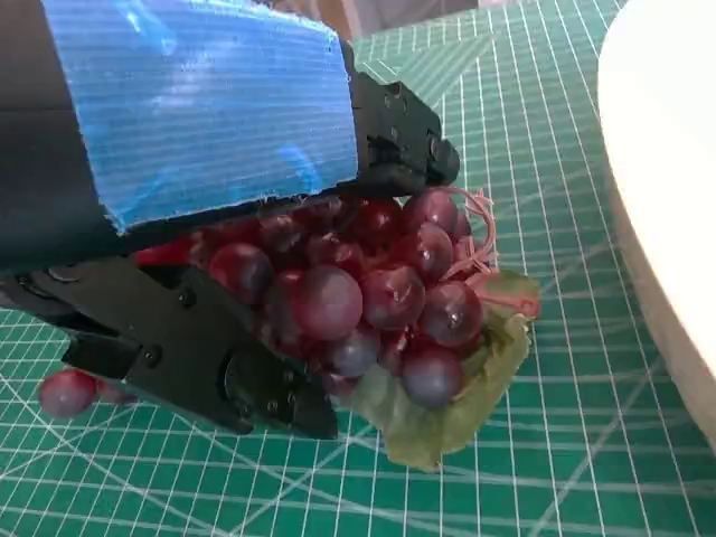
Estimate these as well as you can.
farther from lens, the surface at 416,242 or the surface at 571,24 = the surface at 571,24
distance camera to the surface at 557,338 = 13.6 cm
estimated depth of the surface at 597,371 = 12.6 cm
